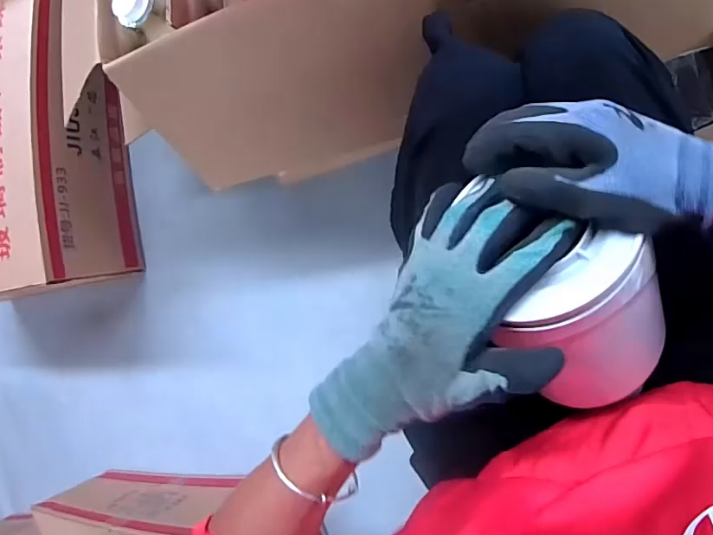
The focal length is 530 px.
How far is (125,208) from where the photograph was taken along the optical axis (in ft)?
3.238

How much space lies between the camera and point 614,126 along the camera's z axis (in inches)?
9.81

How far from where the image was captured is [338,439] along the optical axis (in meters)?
0.295

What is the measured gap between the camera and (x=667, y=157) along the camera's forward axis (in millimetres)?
235

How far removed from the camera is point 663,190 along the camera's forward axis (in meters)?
0.239

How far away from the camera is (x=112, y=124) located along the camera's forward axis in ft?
3.156

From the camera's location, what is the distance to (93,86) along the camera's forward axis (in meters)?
0.919

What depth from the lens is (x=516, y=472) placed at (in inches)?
15.53
